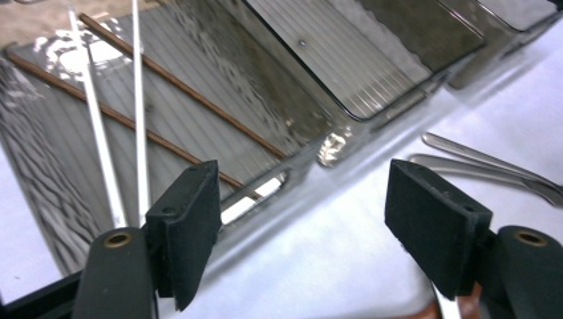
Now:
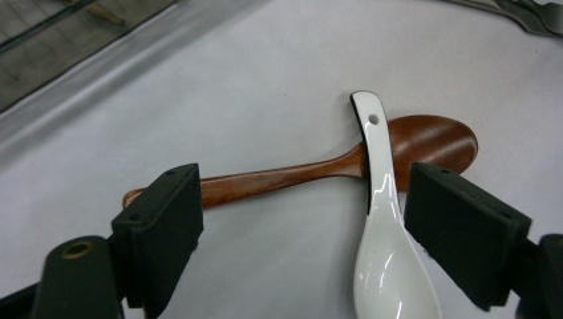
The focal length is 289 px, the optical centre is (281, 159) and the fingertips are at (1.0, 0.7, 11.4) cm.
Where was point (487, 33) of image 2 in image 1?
[520, 205]
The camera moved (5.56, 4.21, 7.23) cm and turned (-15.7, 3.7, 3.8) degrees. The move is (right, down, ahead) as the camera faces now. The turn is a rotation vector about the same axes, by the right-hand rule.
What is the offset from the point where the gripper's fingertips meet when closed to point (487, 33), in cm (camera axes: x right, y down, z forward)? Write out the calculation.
Same point in image 1: (520, 205)
Lens distortion: small
Corrected for the turn = (520, 205) rotated by (15.7, -3.7, -3.8) degrees = (490, 110)
Shift in y = 110 - 33 = 77 px
Pixels from centre = 110 - 159 = -49 px
Depth = (focal length * move down - pixels from centre * move ahead) / shift = (289 * 4.21 - (-49) * 7.23) / 77 = (1216.69 - (-354.27)) / 77 = 1570.96 / 77 = 20.4 cm
Right of the camera: about 14.8 cm
Down from the camera: about -9.0 cm
Offset = (right, down, depth) - fingertips = (14.8, -9.0, 20.4) - (1.0, 0.7, 11.4) = (13.8, -9.7, 9.0) cm
Would the fingertips close on that exact spot? no
